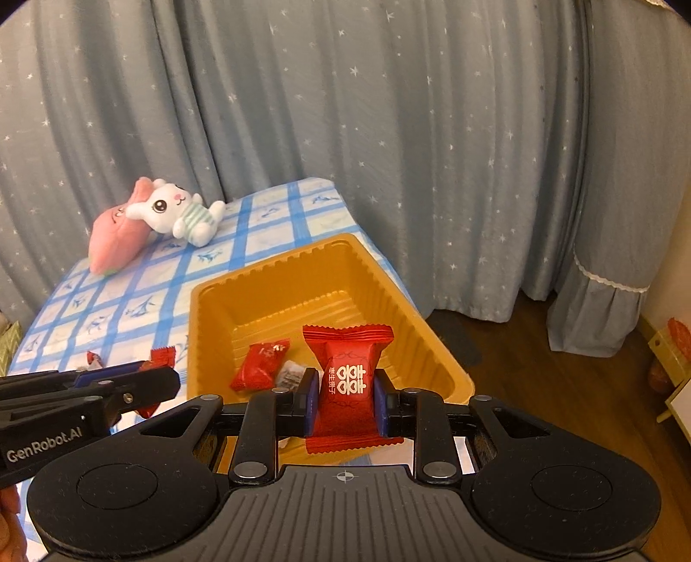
The point at [332, 244] is at a depth of 0.396 m.
The point at [233, 363] has a depth from the camera of 0.346 m.
Comparing the point at [92, 336] and the red packet at [346, 385], the more distant object is the point at [92, 336].
Relative to the camera, the point at [359, 412] sits at a depth of 0.119 m.
The point at [212, 392] lies at roughly 0.269 m from the camera.
The camera sees the point at [442, 247] at a depth of 1.130 m.
The estimated distance from the point at [332, 244] to the red packet at [346, 385] is 0.290 m.
